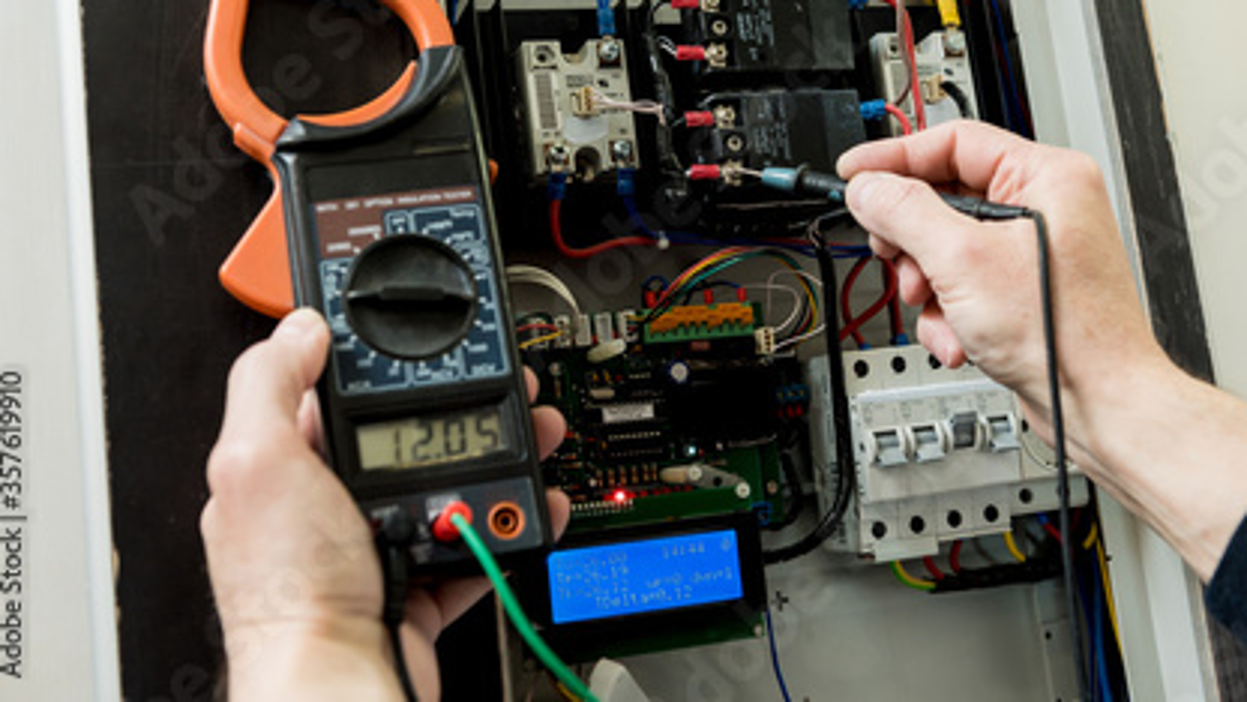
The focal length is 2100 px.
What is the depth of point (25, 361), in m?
0.745
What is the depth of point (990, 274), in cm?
74.3
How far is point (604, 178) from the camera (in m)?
0.900
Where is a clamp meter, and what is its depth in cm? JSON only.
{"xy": [391, 265], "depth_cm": 72.6}
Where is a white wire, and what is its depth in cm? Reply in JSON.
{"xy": [897, 16], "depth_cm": 95.7}
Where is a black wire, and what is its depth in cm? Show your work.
Location: (834, 409)
Edges: (822, 544), (837, 211)
Span in pixels = √((837 − 822)² + (544 − 211)²) = 333 px
True span ≈ 14.4 cm
Depth = focal length × true span / span in pixels = 2100 × 14.4 / 333 = 90.8 cm
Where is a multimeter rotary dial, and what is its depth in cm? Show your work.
Location: (412, 298)
Edges: (346, 286), (478, 310)
Span in pixels = √((478 − 346)² + (310 − 286)²) = 134 px
True span ≈ 4.6 cm
Depth = focal length × true span / span in pixels = 2100 × 4.6 / 134 = 72.1 cm
